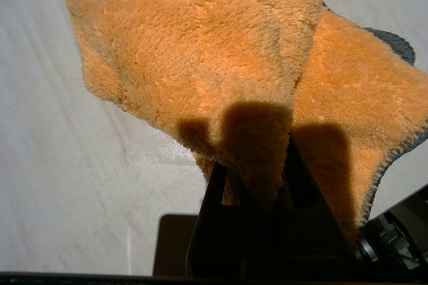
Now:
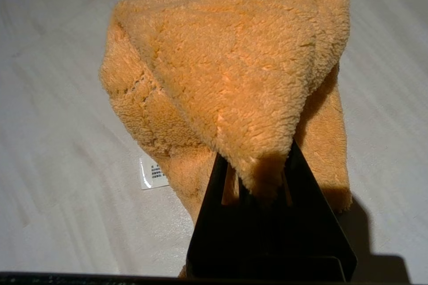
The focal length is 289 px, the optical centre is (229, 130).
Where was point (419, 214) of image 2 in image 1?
[423, 36]
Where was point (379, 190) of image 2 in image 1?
[387, 10]
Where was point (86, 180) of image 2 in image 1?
out of view
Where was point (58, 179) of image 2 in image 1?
out of view
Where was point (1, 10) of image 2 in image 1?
out of view
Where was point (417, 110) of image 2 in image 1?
out of view
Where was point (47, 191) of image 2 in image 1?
out of view
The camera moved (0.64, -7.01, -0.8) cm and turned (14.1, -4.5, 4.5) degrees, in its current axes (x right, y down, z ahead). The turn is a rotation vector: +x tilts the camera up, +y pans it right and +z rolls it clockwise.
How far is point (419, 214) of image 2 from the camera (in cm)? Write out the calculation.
In image 1: (423, 36)
Lens distortion: small
Corrected for the turn = (423, 36) rotated by (-14.1, 4.5, -4.5) degrees = (440, 92)
Shift in y = 92 - 214 = -122 px
Pixels from centre = 92 - 130 = -38 px
Depth = (focal length · move down - pixels from centre · move ahead) / shift = (289 · (-7.01) - (-38) · (-0.8)) / (-122) = (-2025.89 - 30.4) / (-122) = -2056.29 / (-122) = 16.9 cm
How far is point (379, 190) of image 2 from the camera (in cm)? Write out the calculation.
In image 1: (387, 10)
Lens distortion: small
Corrected for the turn = (387, 10) rotated by (-14.1, 4.5, -4.5) degrees = (398, 71)
Shift in y = 71 - 190 = -119 px
Pixels from centre = 71 - 130 = -59 px
Depth = (focal length · move down - pixels from centre · move ahead) / shift = (289 · (-7.01) - (-59) · (-0.8)) / (-119) = (-2025.89 - 47.2) / (-119) = -2073.09 / (-119) = 17.4 cm
